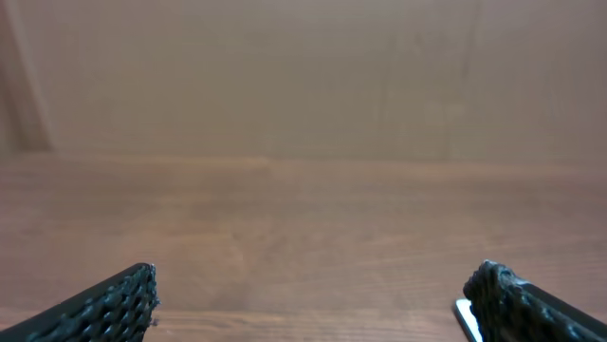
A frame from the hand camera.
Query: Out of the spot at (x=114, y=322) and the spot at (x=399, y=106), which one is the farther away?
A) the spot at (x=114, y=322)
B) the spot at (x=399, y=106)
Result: B
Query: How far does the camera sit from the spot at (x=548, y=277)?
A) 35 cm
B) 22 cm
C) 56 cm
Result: A
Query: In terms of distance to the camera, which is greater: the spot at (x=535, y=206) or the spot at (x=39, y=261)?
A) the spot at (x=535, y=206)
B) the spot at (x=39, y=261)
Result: A
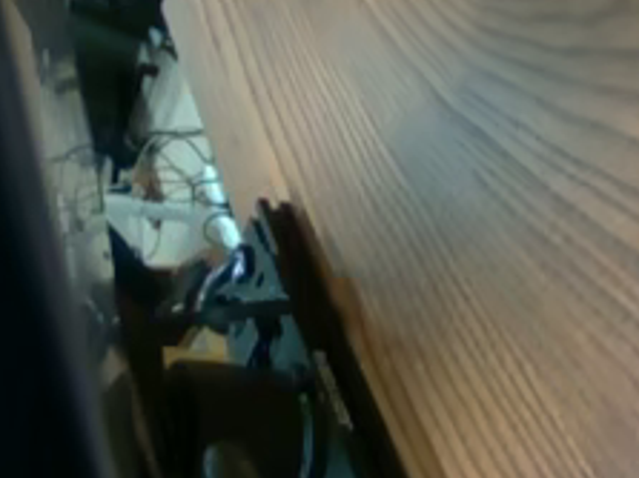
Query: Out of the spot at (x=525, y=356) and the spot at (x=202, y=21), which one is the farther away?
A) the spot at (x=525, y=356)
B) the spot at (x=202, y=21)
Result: B
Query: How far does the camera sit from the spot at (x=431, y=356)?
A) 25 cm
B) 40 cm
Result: B
